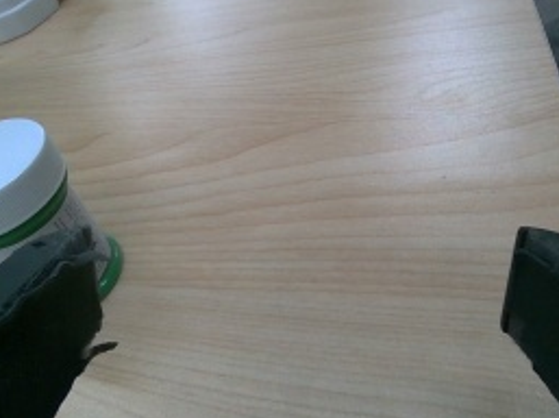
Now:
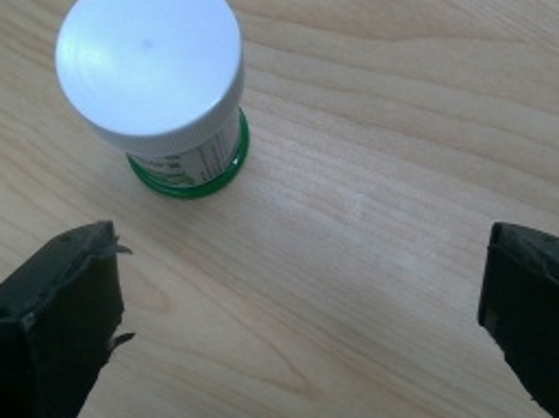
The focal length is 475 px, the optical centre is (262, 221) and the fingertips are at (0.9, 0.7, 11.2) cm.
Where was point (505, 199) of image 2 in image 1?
[358, 220]
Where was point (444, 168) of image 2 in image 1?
[296, 218]
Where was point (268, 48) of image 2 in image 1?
[134, 195]
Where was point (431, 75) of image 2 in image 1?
[266, 165]
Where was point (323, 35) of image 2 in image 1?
[176, 173]
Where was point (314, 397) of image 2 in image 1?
out of view
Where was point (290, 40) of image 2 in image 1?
[150, 184]
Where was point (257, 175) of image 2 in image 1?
[130, 280]
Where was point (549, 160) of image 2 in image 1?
[383, 181]
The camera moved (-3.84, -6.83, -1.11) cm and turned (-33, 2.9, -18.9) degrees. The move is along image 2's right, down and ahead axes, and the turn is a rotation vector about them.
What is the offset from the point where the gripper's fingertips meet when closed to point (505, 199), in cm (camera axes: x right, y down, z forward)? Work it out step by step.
In image 1: (358, 220)
Lens distortion: small
With the camera's turn undone = (358, 220) rotated by (33, -2.9, 18.9) degrees = (392, -45)
Shift in y = -45 - 199 = -244 px
Pixels from centre = -45 - 221 = -266 px
Depth = (focal length × move down - pixels from centre × move ahead) / shift = (475 × (-6.83) - (-266) × (-1.11)) / (-244) = (-3244.25 - 295.26) / (-244) = -3539.51 / (-244) = 14.5 cm
Right of the camera = (x - centre x) × depth / focal length = (505 - 262) × 14.5 / 475 = 7.4 cm
Down from the camera = (y - centre y) × depth / focal length = (199 - 221) × 14.5 / 475 = -0.7 cm
Offset = (right, down, depth) - fingertips = (7.4, -0.7, 14.5) - (0.9, 0.7, 11.2) = (6.5, -1.4, 3.3) cm
Between the fingers? no
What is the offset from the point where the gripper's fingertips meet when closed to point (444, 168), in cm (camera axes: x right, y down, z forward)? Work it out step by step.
In image 1: (296, 218)
Lens distortion: small
With the camera's turn undone = (296, 218) rotated by (33, -2.9, 18.9) degrees = (326, -75)
Shift in y = -75 - 168 = -243 px
Pixels from centre = -75 - 221 = -296 px
Depth = (focal length × move down - pixels from centre × move ahead) / shift = (475 × (-6.83) - (-296) × (-1.11)) / (-243) = (-3244.25 - 328.56) / (-243) = -3572.81 / (-243) = 14.7 cm
Right of the camera = (x - centre x) × depth / focal length = (444 - 262) × 14.7 / 475 = 5.6 cm
Down from the camera = (y - centre y) × depth / focal length = (168 - 221) × 14.7 / 475 = -1.6 cm
Offset = (right, down, depth) - fingertips = (5.6, -1.6, 14.7) - (0.9, 0.7, 11.2) = (4.7, -2.3, 3.5) cm
Between the fingers? no
